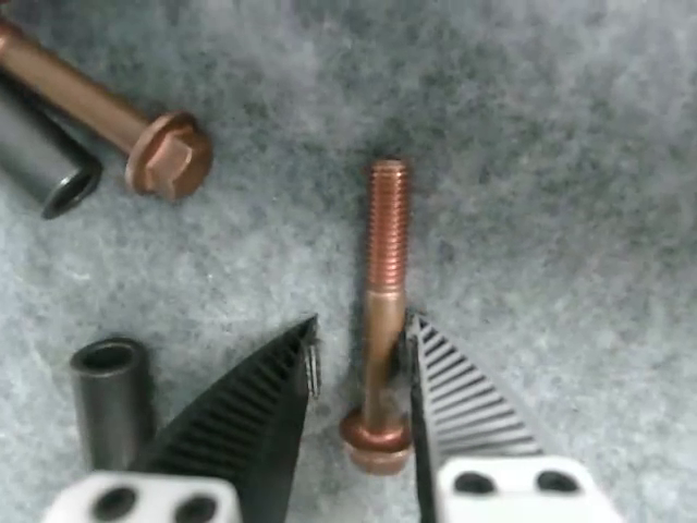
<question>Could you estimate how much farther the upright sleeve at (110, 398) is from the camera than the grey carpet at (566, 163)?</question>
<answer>21 millimeters</answer>
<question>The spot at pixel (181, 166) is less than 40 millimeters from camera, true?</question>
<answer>no</answer>
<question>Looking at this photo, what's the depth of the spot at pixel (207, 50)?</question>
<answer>101 millimeters</answer>
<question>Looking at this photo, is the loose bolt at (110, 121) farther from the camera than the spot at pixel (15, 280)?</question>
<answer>no</answer>
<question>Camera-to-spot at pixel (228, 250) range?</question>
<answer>116 millimeters</answer>
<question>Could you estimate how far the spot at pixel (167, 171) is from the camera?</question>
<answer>103 millimeters</answer>
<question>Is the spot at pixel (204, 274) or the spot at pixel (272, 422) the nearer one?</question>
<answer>the spot at pixel (272, 422)</answer>
